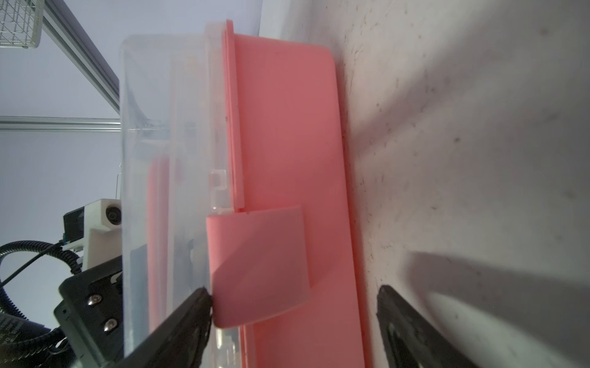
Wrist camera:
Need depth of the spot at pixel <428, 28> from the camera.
~8.3 centimeters.

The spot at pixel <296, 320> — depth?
~11.5 centimeters.

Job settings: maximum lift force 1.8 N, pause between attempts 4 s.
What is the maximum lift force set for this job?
1.8 N

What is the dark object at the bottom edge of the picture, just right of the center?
A gripper finger

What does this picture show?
A pink and clear plastic container with a pink latch rests on a pale surface, with dark gripper fingers at the bottom edge and robot hardware at the left.

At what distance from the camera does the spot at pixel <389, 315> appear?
~8.3 centimeters.

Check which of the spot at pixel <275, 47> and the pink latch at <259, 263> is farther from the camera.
The spot at pixel <275, 47>.

